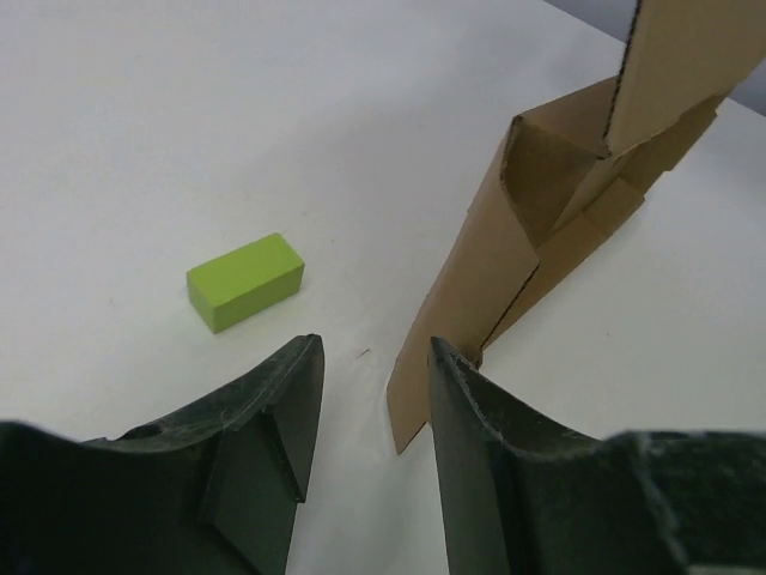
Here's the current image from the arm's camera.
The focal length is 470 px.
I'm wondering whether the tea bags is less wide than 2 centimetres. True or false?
I don't see any tea bags in this image.
Point to the small yellow-green rectangular block, then give the depth in centimeters.
[244, 282], 21.9 centimetres
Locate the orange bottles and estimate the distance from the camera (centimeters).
I don't see the orange bottles anywhere in the frame.
